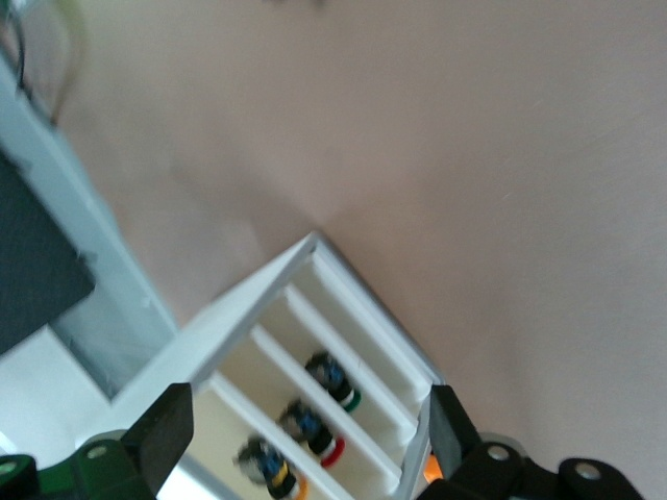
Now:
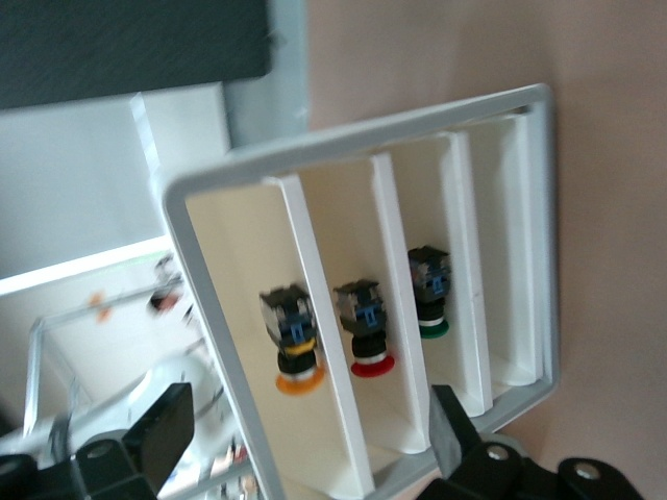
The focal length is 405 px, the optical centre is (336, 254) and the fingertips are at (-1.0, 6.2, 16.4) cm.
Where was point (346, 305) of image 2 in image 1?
[290, 426]
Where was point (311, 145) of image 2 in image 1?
[214, 351]
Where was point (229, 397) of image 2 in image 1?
out of view
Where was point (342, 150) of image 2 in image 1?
[233, 341]
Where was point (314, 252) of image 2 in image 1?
[254, 407]
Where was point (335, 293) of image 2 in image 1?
[279, 424]
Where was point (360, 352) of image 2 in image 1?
[318, 450]
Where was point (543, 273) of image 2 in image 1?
[385, 323]
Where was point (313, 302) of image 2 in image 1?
[271, 438]
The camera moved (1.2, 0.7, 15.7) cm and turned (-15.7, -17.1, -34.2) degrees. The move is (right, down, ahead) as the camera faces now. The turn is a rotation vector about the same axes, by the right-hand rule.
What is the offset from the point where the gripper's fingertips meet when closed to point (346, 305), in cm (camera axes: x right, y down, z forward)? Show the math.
In image 1: (290, 426)
Lens distortion: small, but there's too little parallax to triangulate reliably
Depth ≈ 34.4 cm
Right of the camera = (x - centre x) * depth / focal length = (346 - 336) * 34.4 / 405 = 0.8 cm
Down from the camera = (y - centre y) * depth / focal length = (305 - 254) * 34.4 / 405 = 4.3 cm
From the fingertips = (right, down, depth) - fingertips = (0.8, 4.3, 34.4) - (-1.0, 6.2, 16.4) = (1.8, -1.9, 18.0) cm
Between the fingers? no
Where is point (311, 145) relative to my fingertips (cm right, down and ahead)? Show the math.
In image 1: (214, 351)
Lens distortion: small
Without the rotation = (214, 351) rotated by (15.7, 17.1, 34.2) degrees = (333, 196)
Disparity in y = 196 - 145 = 51 px
Pixels from centre = 196 - 254 = -58 px
Depth = (focal length * move down - pixels from centre * move ahead) / disparity = (405 * 0.7 - (-58) * 15.7) / 51 = (283.5 - (-910.6)) / 51 = 1194.1 / 51 = 23.4 cm
Right of the camera = (x - centre x) * depth / focal length = (311 - 336) * 23.4 / 405 = -1.4 cm
Down from the camera = (y - centre y) * depth / focal length = (145 - 254) * 23.4 / 405 = -6.3 cm
From the fingertips = (right, down, depth) - fingertips = (-1.4, -6.3, 23.4) - (-1.0, 6.2, 16.4) = (-0.4, -12.5, 7.0) cm
Between the fingers? no
